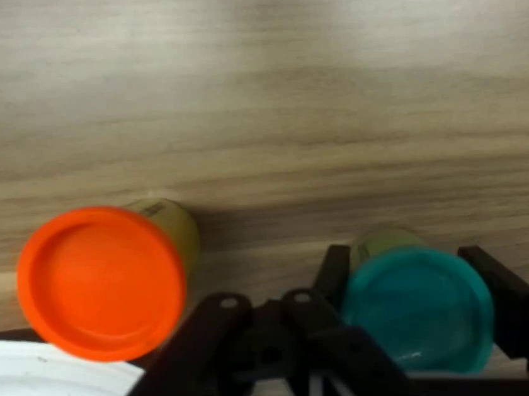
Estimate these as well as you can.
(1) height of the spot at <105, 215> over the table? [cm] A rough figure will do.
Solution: Relative to the table, the height of the spot at <105, 215> is 5 centimeters.
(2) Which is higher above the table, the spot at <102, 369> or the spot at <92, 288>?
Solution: The one that's higher is the spot at <92, 288>.
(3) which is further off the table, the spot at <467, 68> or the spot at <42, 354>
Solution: Of the spot at <467, 68> and the spot at <42, 354>, the spot at <42, 354> is higher.
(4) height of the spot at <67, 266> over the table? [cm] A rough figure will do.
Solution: The spot at <67, 266> is 5 centimeters above the table.
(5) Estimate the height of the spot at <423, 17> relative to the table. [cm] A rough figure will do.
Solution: Measured up from the table, the spot at <423, 17> is at 0 centimeters.
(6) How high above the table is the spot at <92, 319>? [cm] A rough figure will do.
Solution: Relative to the table, the height of the spot at <92, 319> is 5 centimeters.
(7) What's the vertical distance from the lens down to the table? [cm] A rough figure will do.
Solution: The lens's height over the table is 19 centimeters.
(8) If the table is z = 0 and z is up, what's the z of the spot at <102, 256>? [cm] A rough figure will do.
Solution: Measured up from the table, the spot at <102, 256> is at 5 centimeters.
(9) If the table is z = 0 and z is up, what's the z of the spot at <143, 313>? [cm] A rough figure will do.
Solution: The spot at <143, 313> is 5 centimeters above the table.
